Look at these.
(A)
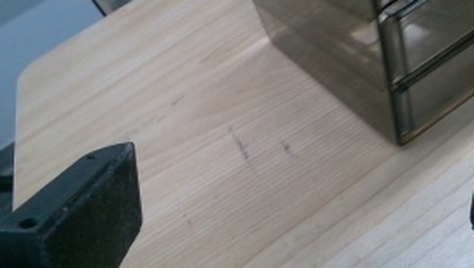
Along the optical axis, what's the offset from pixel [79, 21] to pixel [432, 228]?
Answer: -111.7 cm.
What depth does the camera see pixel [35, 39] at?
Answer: 122.7 cm.
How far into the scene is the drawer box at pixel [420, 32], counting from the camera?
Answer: 13.6 cm.
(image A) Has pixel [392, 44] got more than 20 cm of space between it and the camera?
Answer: No.
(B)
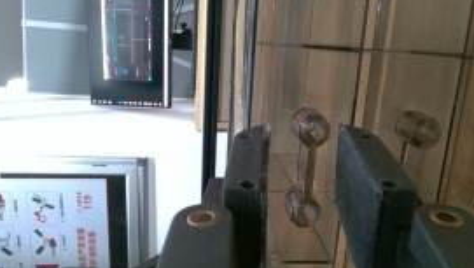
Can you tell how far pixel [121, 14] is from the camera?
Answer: 171.3 cm.
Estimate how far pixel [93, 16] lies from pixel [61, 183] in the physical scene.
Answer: 75.9 cm.
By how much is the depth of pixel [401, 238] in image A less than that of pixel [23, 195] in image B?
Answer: 130.2 cm.
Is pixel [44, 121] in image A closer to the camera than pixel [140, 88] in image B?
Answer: Yes.
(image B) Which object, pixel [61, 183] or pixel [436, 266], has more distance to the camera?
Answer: Pixel [61, 183].
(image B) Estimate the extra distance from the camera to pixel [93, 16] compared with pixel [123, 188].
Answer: 29.8 cm.
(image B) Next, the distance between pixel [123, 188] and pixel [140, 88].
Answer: 53.6 cm.
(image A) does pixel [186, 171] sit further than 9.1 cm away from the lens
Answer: Yes.
